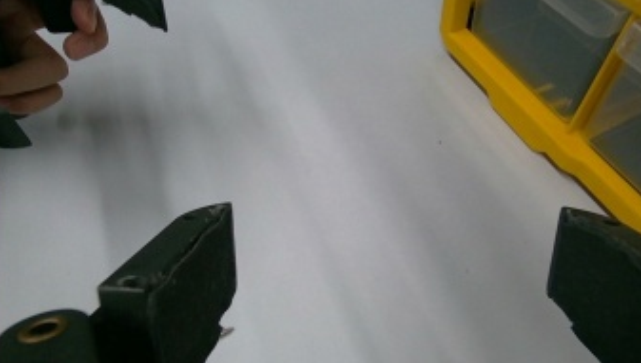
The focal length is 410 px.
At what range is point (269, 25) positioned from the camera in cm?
38.9

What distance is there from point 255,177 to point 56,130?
0.17 metres

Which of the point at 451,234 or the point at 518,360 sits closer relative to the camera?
the point at 518,360

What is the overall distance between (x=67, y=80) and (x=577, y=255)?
41.0 centimetres

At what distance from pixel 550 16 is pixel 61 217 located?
0.34 meters

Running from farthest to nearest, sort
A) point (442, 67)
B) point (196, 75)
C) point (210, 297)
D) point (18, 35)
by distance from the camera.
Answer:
point (196, 75) > point (442, 67) > point (18, 35) > point (210, 297)

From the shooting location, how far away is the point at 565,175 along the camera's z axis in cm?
25.9

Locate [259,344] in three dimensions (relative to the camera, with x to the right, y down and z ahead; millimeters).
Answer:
(-32, 89, 223)

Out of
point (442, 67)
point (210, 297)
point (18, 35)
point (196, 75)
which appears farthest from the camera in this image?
point (196, 75)

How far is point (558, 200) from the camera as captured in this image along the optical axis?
24.9 cm

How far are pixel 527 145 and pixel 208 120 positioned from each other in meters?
0.23

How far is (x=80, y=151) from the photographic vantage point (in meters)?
0.32

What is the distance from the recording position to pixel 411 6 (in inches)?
15.11

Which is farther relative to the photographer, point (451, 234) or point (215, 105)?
point (215, 105)

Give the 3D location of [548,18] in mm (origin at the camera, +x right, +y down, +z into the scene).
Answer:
(133, -96, 234)

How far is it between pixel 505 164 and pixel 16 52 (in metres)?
0.31

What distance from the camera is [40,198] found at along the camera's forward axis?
302 mm

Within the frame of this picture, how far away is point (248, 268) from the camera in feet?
0.82

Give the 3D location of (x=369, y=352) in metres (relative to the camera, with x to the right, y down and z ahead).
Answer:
(0.026, 0.090, 0.213)

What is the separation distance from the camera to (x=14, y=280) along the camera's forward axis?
26.6 cm

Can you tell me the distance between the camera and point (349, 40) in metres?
0.36

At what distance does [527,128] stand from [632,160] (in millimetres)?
67

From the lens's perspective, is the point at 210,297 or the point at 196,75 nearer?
the point at 210,297
